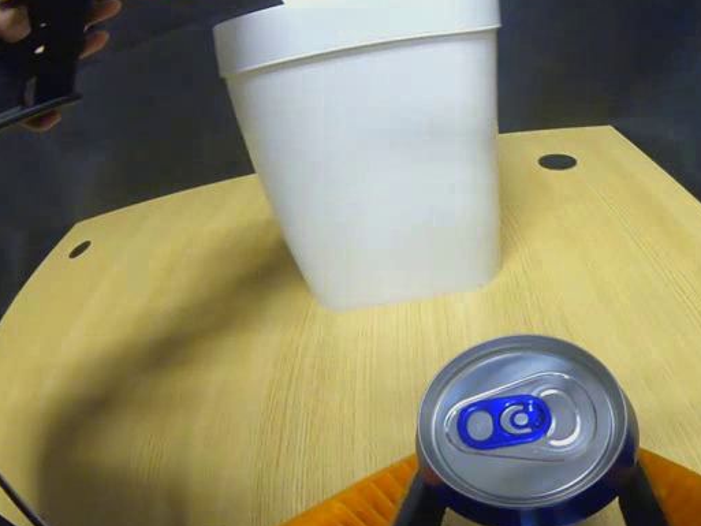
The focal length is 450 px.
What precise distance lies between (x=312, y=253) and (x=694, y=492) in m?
0.309

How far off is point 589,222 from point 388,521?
39.4 cm

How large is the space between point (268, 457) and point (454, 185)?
9.99 inches

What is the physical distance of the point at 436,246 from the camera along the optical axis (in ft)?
1.097

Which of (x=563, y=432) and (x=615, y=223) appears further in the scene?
(x=615, y=223)

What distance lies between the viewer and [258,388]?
33.3 centimetres

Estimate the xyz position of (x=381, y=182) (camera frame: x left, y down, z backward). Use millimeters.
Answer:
(-20, -63, -301)

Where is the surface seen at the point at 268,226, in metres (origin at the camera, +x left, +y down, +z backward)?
(0.108, -0.052, -0.559)

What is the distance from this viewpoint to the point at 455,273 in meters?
0.350

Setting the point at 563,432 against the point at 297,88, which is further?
the point at 297,88

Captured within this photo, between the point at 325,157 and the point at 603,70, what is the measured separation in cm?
49.4

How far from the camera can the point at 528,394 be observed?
9.8cm

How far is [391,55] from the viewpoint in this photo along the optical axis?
0.788 ft

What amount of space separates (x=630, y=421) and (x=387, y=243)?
0.261 meters

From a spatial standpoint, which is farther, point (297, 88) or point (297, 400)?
point (297, 400)

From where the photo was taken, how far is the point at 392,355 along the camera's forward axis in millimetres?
324

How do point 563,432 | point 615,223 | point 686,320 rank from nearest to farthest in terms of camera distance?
point 563,432, point 686,320, point 615,223

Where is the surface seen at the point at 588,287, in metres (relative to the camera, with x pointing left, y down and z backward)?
(-0.192, 0.023, -0.318)

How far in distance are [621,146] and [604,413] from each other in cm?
58.5

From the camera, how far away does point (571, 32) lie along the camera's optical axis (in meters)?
0.473

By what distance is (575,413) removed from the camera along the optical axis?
9.0 centimetres

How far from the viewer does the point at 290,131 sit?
11.10 inches

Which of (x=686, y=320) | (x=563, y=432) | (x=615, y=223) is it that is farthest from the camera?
(x=615, y=223)
